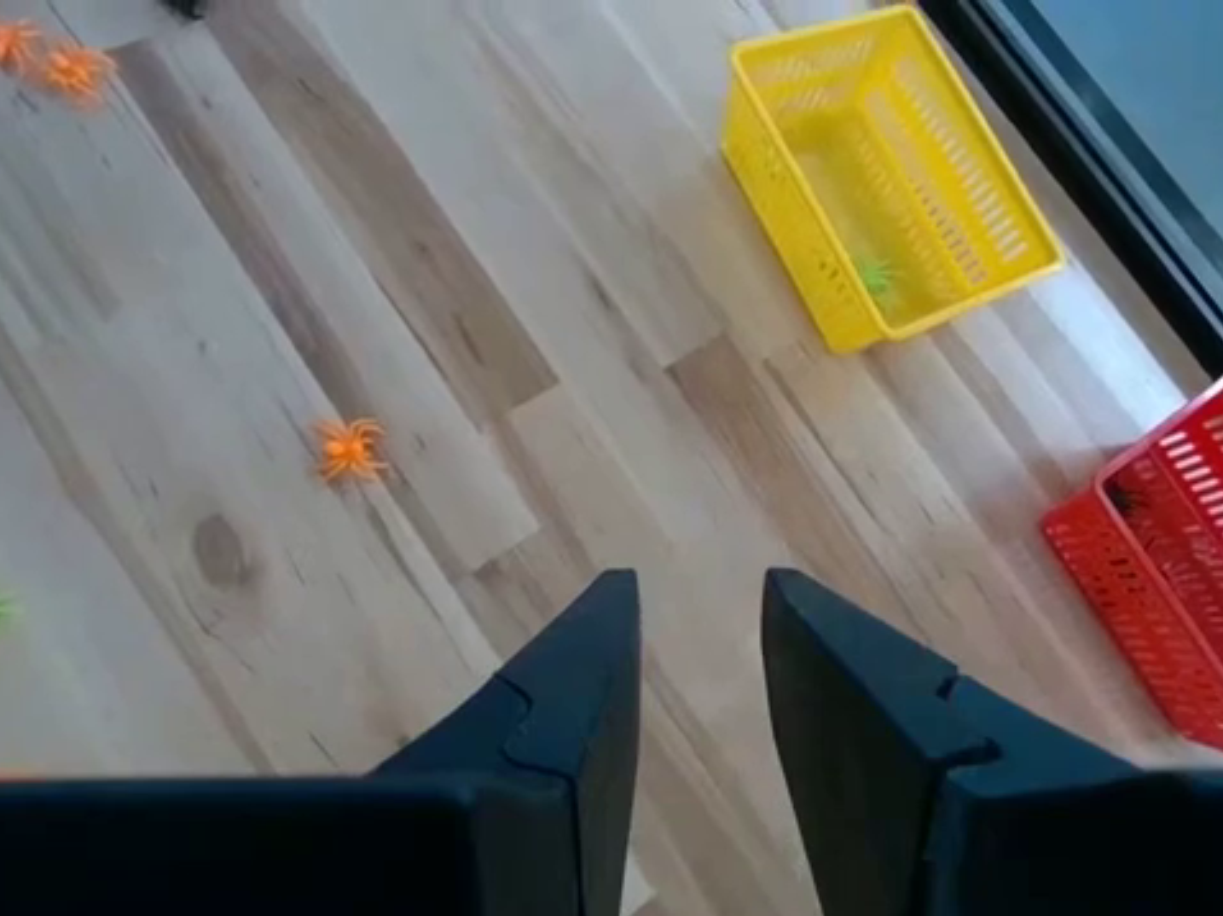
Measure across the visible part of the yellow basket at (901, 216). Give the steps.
Real span ≈ 11.6 cm
Edge pixels: (767, 228), (978, 112)
Span in pixels = √((978 - 767)² + (228 - 112)²) = 241 px
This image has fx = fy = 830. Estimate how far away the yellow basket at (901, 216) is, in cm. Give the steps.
Depth = focal length · real span / span in pixels = 830 · 11.6 / 241 = 40.0 cm
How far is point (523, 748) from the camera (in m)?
0.061
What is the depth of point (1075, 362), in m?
0.443
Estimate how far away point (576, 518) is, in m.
0.353
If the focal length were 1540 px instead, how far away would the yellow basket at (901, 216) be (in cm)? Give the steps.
Depth = focal length · real span / span in pixels = 1540 · 11.6 / 241 = 74.1 cm
